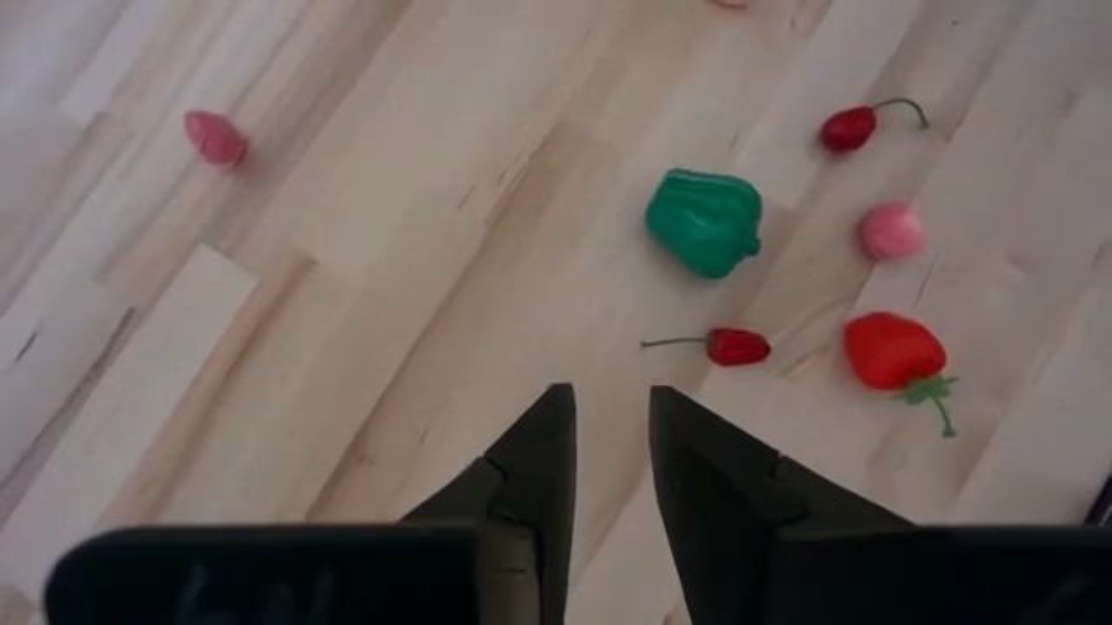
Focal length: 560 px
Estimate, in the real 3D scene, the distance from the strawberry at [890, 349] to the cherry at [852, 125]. 4.6 in
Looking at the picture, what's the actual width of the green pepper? 2.2 in
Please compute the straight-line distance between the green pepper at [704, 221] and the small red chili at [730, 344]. 2.6 in
